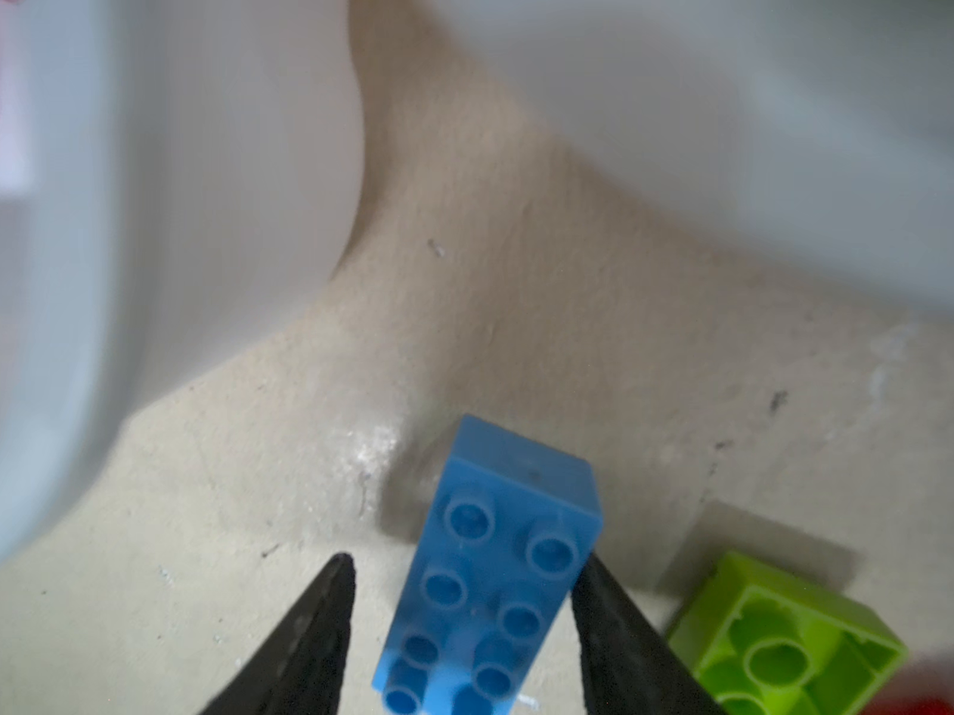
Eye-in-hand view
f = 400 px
Prompt: in this photo, which way does the lime green brick at (781, 646) have to slide to end up at the blue brick at (511, 529): right or left?
Response: left

Prompt: In the image, which vertical direction moves the gripper toward the blue brick at (511, 529)?
Response: up

Prompt: Tell me if the blue brick at (511, 529) is up or down from the lime green brick at (781, 646) in this photo.
Response: up

